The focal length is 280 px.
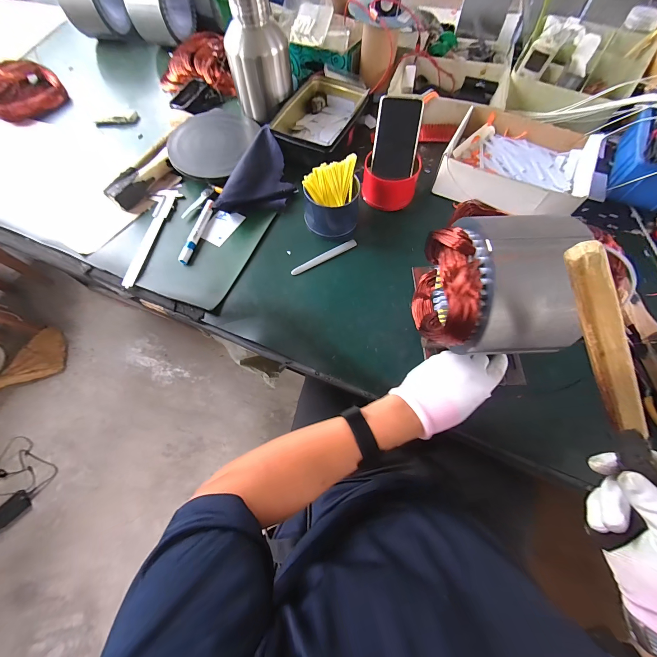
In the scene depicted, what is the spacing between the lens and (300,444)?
0.319m

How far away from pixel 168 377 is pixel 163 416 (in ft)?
0.537

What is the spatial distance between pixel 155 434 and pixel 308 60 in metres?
1.310

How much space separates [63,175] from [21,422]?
1.074 meters

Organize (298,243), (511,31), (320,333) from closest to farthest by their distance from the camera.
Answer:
(320,333) → (298,243) → (511,31)

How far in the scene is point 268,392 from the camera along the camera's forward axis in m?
1.169

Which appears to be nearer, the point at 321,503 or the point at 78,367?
the point at 321,503

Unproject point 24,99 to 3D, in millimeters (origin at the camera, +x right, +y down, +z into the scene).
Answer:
(-791, -597, 740)

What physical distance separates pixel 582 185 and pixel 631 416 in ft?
1.548

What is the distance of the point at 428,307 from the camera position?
0.396 m

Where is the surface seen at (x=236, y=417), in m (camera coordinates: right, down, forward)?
(-0.366, 0.354, 1.127)

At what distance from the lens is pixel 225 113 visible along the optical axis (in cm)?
66.9

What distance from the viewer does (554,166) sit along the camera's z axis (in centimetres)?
54.4

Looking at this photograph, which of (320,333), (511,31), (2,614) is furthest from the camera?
(2,614)

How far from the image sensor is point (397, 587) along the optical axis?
0.206 metres

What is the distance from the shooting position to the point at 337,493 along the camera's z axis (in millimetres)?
454

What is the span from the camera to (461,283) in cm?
27.5

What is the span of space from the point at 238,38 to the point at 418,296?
601mm

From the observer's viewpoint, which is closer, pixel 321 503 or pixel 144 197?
pixel 321 503

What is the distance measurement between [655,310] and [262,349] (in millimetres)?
629

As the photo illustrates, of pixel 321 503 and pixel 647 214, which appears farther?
pixel 647 214

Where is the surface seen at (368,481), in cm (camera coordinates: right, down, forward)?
(6.4, 24.3, 45.2)

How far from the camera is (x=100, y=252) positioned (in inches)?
21.04
